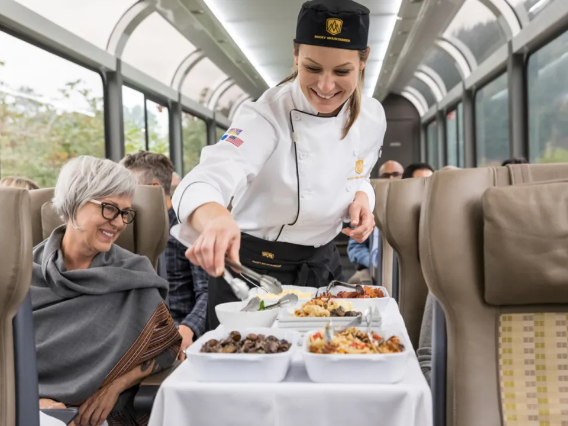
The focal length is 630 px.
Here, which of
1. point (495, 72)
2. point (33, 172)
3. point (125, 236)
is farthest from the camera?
point (495, 72)

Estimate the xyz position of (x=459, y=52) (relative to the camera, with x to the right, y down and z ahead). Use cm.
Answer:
(237, -217, 862)

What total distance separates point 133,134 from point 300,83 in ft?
18.7

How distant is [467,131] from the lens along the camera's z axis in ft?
30.2

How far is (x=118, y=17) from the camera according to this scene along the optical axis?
620cm

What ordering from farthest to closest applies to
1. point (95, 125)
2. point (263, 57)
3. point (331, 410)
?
point (263, 57), point (95, 125), point (331, 410)

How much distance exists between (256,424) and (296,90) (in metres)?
1.21

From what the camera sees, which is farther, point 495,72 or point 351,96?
point 495,72

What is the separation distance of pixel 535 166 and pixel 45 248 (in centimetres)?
167

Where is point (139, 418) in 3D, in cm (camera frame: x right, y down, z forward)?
(-52, 74, 226)

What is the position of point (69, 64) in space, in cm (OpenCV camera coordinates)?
(-191, -132, 562)

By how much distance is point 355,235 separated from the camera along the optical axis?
2.14 m

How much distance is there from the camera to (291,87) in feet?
7.16

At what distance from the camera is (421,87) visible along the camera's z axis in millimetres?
12655

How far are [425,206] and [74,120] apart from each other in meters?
4.93

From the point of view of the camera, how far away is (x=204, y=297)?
304 cm

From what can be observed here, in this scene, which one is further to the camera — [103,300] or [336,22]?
[103,300]

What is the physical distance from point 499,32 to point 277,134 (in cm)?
556

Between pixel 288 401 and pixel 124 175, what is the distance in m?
1.36

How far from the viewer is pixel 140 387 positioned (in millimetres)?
2120

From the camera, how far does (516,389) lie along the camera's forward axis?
1512 mm

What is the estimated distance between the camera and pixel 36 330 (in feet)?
7.27

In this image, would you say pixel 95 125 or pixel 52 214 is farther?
pixel 95 125
